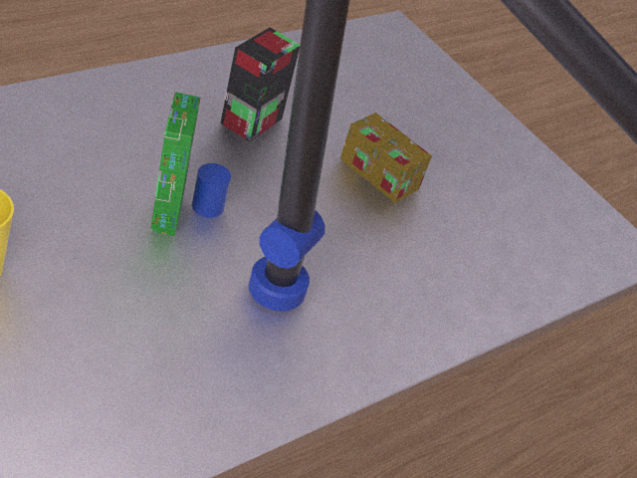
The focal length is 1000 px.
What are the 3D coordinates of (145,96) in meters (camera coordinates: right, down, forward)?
(-0.291, -0.241, 1.686)

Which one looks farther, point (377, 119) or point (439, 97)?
point (439, 97)

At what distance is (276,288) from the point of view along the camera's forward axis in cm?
139.0

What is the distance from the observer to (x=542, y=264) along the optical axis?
1604 mm

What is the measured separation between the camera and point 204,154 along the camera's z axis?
161.2cm

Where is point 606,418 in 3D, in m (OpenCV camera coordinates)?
(0.692, 0.431, 2.402)

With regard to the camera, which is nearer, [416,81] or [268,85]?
[268,85]

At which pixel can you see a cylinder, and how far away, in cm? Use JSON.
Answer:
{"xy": [211, 190], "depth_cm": 147.3}

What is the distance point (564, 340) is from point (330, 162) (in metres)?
1.147

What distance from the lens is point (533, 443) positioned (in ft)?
7.543

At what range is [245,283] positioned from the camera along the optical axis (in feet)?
4.699

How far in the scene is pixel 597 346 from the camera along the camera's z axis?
8.436ft

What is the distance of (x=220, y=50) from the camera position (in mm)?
1829

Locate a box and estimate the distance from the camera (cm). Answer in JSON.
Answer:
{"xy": [385, 156], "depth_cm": 160.3}

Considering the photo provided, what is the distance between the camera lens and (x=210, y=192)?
147.5 centimetres

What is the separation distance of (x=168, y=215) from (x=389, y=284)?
0.342 metres

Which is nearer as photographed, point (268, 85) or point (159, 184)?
point (159, 184)

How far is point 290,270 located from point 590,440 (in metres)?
1.258

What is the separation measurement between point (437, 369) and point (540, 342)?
3.971 feet
